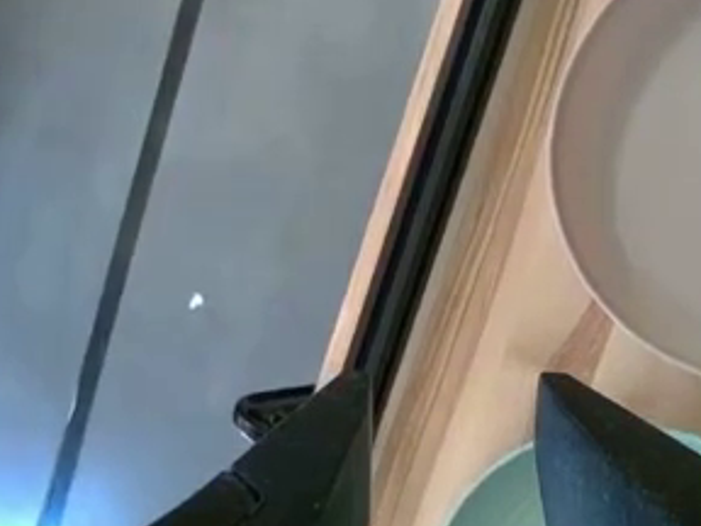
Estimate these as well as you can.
Q1. Quick one: depth of the spot at (200,273)? [metres] No need to be exact.
A1. Roughly 1.8 m.

Q2. Tell me how far into the scene the spot at (74,242) sits, measured from the camera. [metres] No need to be exact.
A2. Roughly 2.1 m.

Q3. Which lies at a shorter distance from the camera: the spot at (35,15) or the spot at (290,354)?
A3. The spot at (290,354).

Q4. Compute the depth of the spot at (444,10) in camera coordinates. [metres] No need to be exact.
A4. Roughly 0.4 m.

Q5. depth from camera for the spot at (205,205)
[metres] No need to be exact.
A5. Roughly 1.8 m.

Q6. Please determine how far apart the spot at (200,273) and the spot at (35,15) are. [metres] No need to be exact.
A6. Roughly 1.0 m.

Q7. Is the spot at (105,329) more distant from the camera than 1 m?
A7. Yes.

